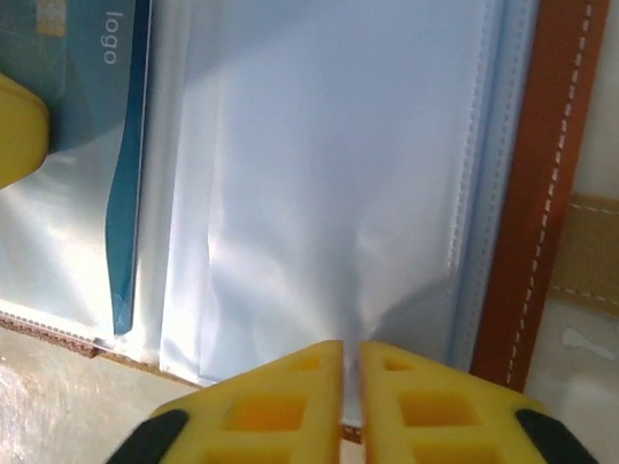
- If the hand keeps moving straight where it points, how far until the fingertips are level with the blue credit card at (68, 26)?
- I'd say 42 mm.
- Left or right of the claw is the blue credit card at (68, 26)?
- Left, that's it.
